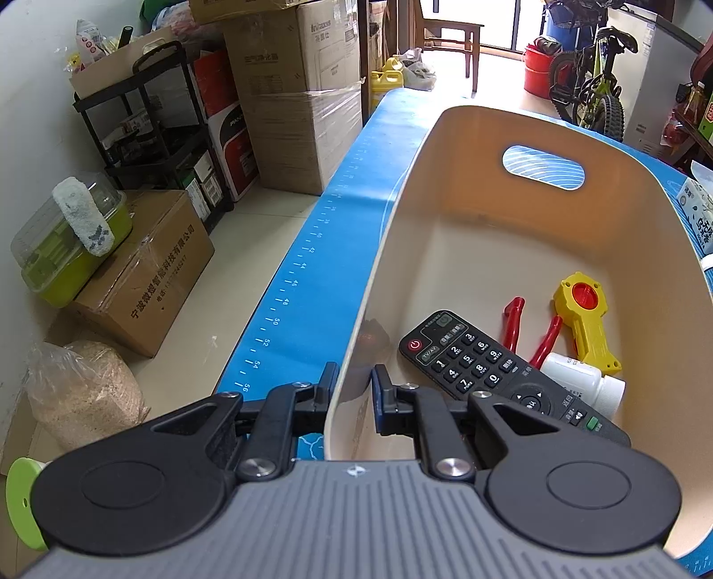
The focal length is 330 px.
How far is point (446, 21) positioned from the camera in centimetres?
126.4

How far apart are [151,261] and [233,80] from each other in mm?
569

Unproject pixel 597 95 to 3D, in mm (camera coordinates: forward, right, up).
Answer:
(654, 695, 571)

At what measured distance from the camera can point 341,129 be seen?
0.975m

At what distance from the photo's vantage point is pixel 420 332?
220 millimetres

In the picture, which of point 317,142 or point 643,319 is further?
point 317,142

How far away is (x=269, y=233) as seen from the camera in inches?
37.09

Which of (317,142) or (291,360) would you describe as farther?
(317,142)

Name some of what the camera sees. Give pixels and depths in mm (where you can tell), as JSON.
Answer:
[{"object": "beige bin", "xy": [401, 214]}, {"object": "bicycle", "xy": [588, 85], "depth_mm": 681}, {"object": "white bottle", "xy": [579, 379], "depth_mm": 164}, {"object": "blue mat", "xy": [312, 250], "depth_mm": 297}, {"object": "black remote", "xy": [473, 361], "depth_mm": 194}, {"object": "black shelf", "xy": [147, 134], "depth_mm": 695}]

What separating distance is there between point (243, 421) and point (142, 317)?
754 mm

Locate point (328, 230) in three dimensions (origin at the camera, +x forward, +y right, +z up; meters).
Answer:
(0.311, -0.029, 0.058)

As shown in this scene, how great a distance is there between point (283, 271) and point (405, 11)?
1.834 metres

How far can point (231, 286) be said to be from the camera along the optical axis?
2.732 feet

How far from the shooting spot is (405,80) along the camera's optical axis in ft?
4.539

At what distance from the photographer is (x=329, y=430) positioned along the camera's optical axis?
91mm

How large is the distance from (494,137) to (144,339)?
2.625ft

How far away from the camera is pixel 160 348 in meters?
0.731
